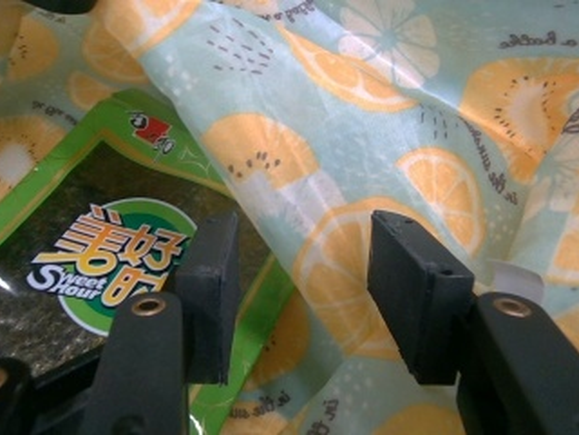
packet position in the image: (58, 272)
point (60, 111) depth estimate: 17.0 cm
